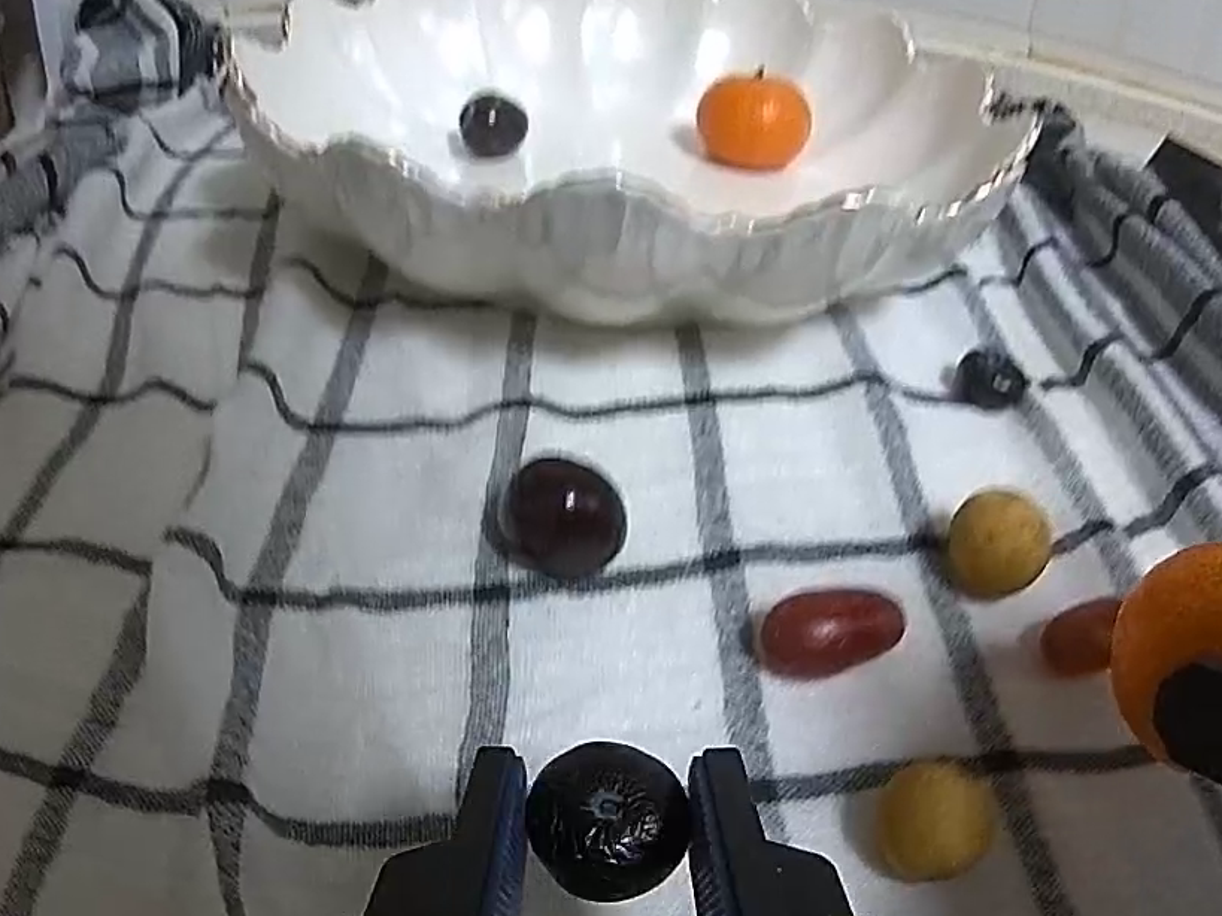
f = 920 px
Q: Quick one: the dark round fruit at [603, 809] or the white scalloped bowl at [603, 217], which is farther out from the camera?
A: My answer is the white scalloped bowl.
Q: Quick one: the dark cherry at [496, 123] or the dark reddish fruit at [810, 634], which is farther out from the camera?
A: My answer is the dark cherry.
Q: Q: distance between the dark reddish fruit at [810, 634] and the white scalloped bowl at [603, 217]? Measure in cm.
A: It's about 10.4 cm.
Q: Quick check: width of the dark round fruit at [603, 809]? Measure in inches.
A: Roughly 0.8 in.
